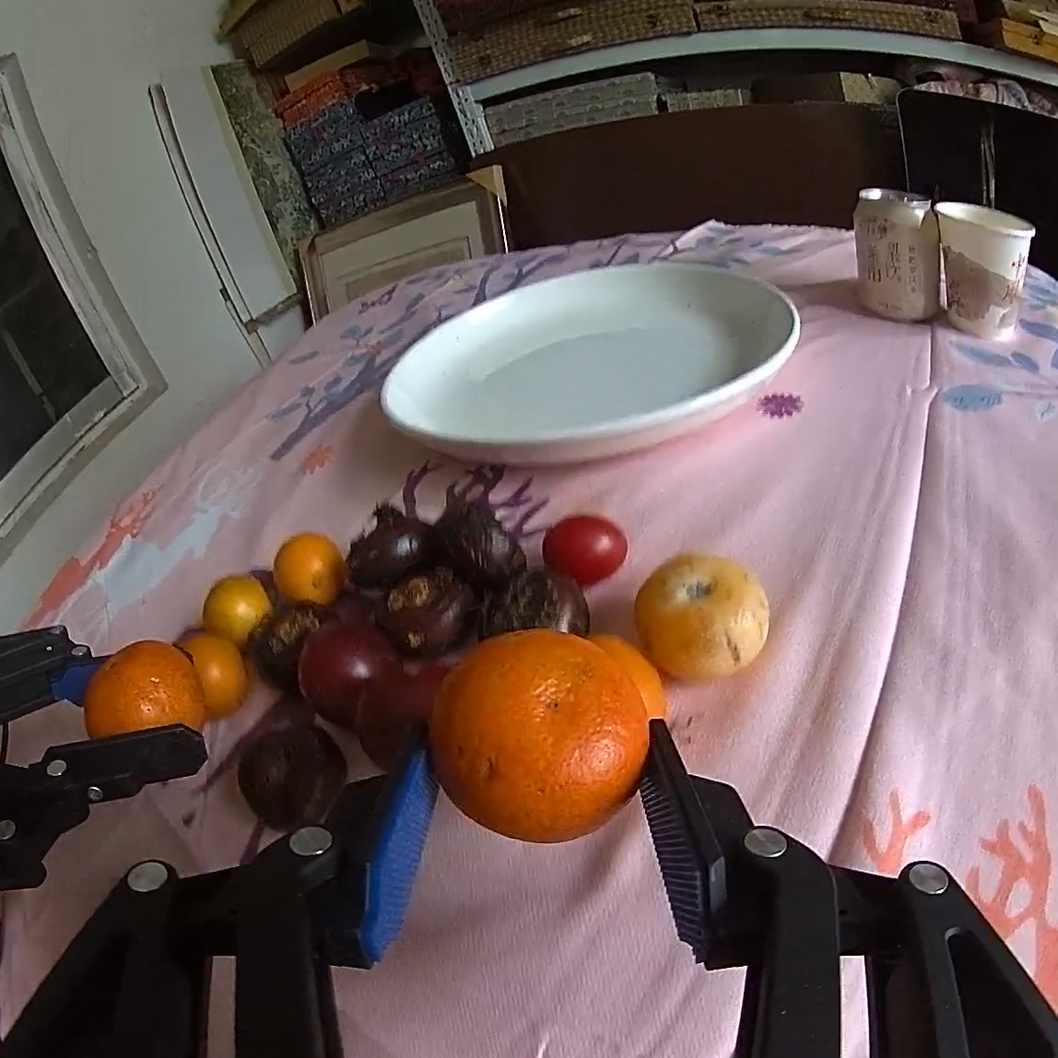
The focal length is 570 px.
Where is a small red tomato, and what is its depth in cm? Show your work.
Pixel: (581, 547)
Edges: (550, 529), (619, 565)
Apparent size = √((619 - 550)² + (565 - 529)²) = 78 px
Actual size ≈ 2.9 cm
Distance from the camera = focal length × actual size / apparent size = 570 × 2.9 / 78 = 21.2 cm
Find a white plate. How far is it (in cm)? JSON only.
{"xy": [617, 360], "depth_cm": 34.0}
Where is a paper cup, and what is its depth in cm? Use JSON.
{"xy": [985, 293], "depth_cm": 24.3}
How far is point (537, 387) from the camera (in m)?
0.340
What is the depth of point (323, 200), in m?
1.291
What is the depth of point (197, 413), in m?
1.236
